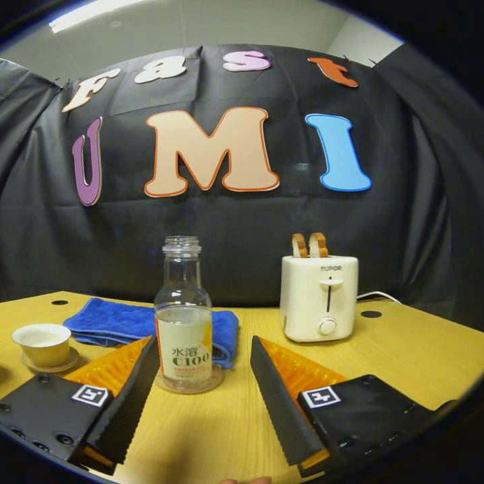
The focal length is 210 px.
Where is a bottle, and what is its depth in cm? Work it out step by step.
Location: (183, 322)
Edges: (155, 320), (212, 310)
Apparent size = √((212 - 155)² + (320 - 310)²) = 58 px
Physical size ≈ 6.0 cm
Distance from the camera = focal length × physical size / apparent size = 210 × 6.0 / 58 = 21.7 cm
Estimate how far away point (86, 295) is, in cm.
66.5
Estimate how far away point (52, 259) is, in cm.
67.5
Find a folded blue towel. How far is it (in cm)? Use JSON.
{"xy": [116, 322], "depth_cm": 36.8}
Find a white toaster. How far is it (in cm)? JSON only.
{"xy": [319, 298], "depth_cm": 30.2}
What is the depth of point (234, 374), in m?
0.246
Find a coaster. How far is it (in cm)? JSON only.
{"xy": [210, 384], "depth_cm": 21.8}
